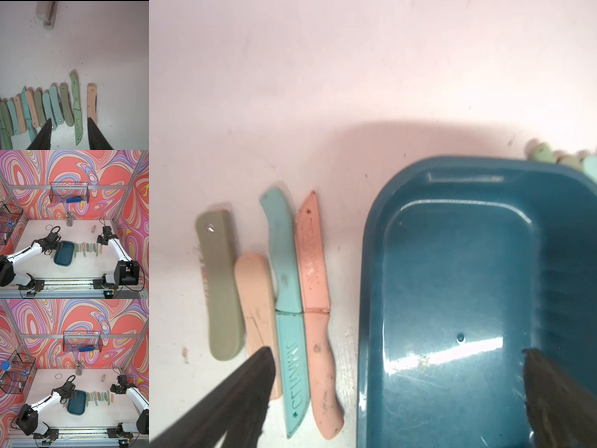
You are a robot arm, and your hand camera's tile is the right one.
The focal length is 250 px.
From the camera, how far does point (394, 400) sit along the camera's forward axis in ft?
0.633

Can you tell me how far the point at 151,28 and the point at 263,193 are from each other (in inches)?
5.38

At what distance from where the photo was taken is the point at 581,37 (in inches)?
8.50

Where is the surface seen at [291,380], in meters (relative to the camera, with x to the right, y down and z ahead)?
(-0.058, 0.106, 0.188)

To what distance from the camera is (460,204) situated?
19.8cm

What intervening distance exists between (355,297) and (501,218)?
0.133 meters

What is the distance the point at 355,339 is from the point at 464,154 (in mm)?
165

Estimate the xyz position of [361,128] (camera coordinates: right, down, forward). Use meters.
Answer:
(-0.008, -0.071, 0.201)

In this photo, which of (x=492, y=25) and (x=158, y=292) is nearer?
(x=158, y=292)

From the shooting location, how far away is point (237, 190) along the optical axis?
7.67 inches

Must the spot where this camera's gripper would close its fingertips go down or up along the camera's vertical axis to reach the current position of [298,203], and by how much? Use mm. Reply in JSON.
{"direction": "up", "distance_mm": 64}

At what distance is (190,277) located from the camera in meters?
0.192

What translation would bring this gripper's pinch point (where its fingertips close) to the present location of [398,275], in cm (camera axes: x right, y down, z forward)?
(1.2, -1.2, 9.9)

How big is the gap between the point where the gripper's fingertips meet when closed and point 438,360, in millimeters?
120

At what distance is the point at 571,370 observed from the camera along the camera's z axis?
0.586 feet

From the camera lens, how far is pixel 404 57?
0.205 metres

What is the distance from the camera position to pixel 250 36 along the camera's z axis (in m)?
0.198

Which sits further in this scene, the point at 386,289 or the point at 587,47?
the point at 587,47

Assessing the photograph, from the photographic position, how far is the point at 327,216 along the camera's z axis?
197mm

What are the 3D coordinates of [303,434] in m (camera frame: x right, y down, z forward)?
(-0.051, 0.147, 0.195)

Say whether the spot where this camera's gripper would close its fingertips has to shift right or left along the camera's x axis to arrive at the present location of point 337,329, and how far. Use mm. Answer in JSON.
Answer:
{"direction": "left", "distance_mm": 34}

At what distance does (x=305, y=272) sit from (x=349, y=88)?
13.9cm

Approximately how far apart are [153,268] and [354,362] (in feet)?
0.514

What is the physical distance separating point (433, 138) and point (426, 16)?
9.9cm
